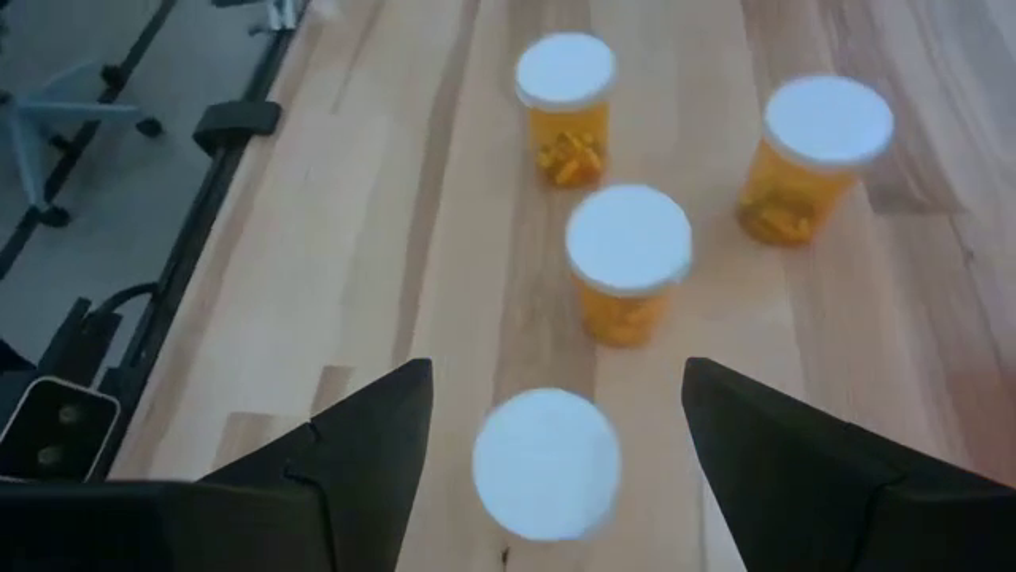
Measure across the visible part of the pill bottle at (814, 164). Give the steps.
Actual size ~ 4.3 cm
Edge pixels: (764, 123), (845, 190)
Apparent size = sqrt((845 - 764)**2 + (190 - 123)**2) = 105 px
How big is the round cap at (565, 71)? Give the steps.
Actual size ~ 4.4 cm
Edge pixels: (516, 71), (615, 71)
Apparent size = 615 - 516 = 99 px
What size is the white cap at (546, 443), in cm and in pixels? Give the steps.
Actual size ~ 4.4 cm
Edge pixels: (546, 388), (546, 541)
Apparent size = 541 - 388 = 153 px
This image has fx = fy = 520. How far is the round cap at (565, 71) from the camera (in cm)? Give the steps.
Depth = focal length * actual size / apparent size = 520 * 4.4 / 99 = 23.1 cm
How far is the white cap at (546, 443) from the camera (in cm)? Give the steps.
Depth = focal length * actual size / apparent size = 520 * 4.4 / 153 = 15.0 cm
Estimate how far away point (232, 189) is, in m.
0.324
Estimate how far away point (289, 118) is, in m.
0.347
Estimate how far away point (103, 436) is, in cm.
24.2
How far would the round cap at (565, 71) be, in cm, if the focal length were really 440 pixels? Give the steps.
Depth = focal length * actual size / apparent size = 440 * 4.4 / 99 = 19.6 cm
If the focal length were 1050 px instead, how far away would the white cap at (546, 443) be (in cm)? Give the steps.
Depth = focal length * actual size / apparent size = 1050 * 4.4 / 153 = 30.2 cm
